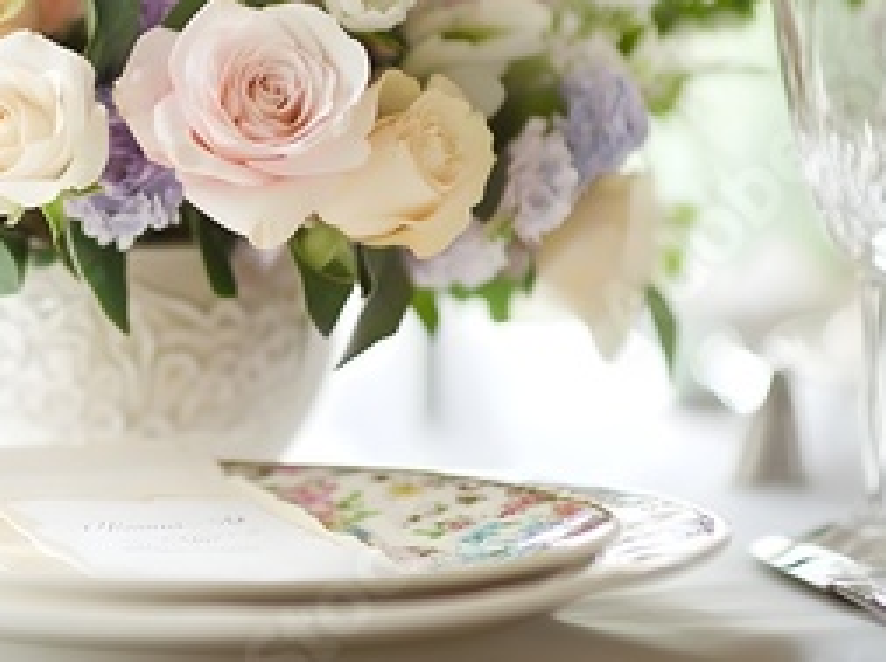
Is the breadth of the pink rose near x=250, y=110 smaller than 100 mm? yes
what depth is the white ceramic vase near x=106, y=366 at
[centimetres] 119.6 cm.
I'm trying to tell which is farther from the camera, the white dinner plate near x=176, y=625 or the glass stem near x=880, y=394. It's the glass stem.
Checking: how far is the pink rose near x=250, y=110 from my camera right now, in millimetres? 1067 mm, roughly.
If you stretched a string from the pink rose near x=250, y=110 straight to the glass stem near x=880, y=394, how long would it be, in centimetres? About 22.6 cm.
